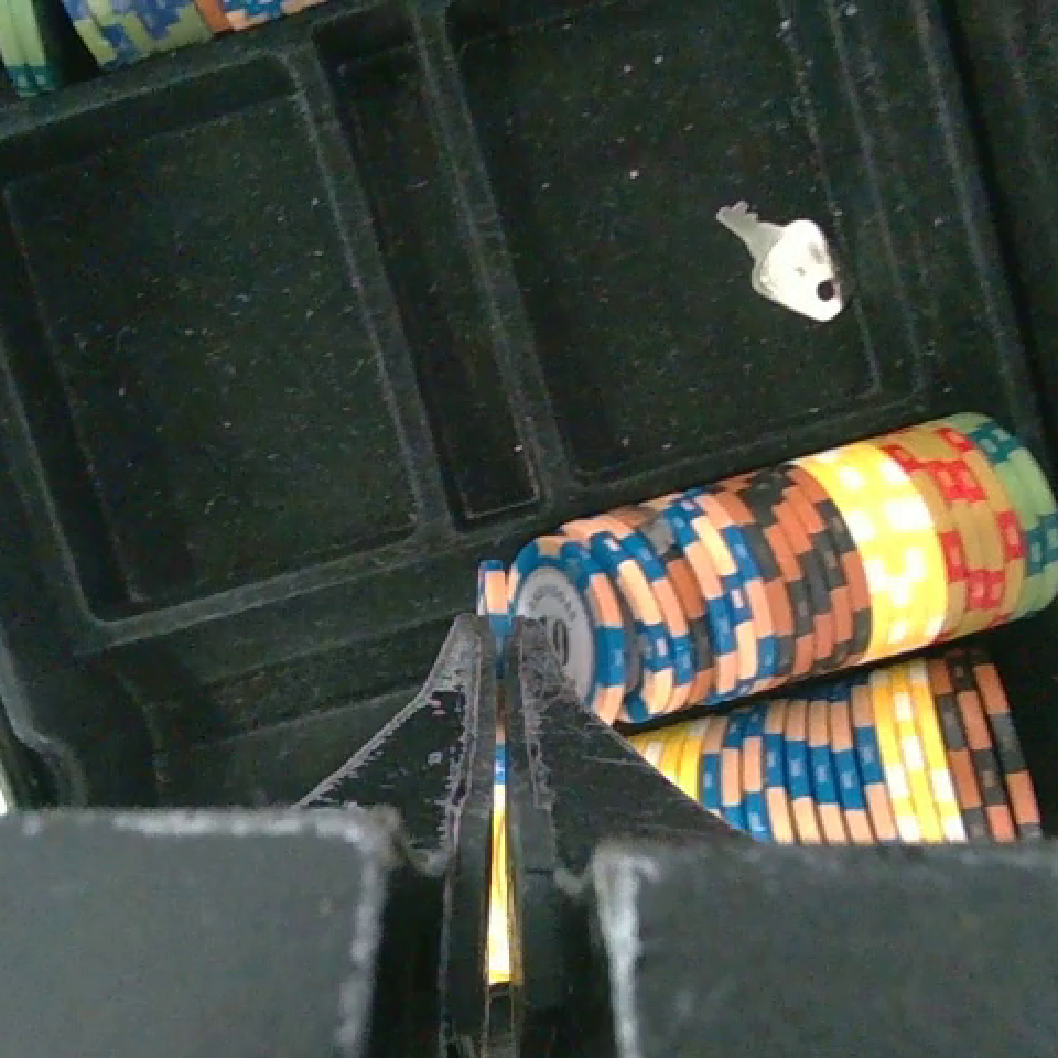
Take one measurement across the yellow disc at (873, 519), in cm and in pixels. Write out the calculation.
True span ≈ 3.7 cm
Edges: (848, 447), (917, 646)
Span in the image = sqrt((917 - 848)^2 + (646 - 447)^2) = 211 px
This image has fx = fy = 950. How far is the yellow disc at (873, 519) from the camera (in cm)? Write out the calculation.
Distance from the camera = focal length * true span / span in the image = 950 * 3.7 / 211 = 16.7 cm
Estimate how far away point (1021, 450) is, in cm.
16.2
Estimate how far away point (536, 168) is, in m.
0.192
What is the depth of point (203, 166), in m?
0.192
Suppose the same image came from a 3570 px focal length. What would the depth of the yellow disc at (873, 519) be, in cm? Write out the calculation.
Distance from the camera = focal length * true span / span in the image = 3570 * 3.7 / 211 = 62.6 cm
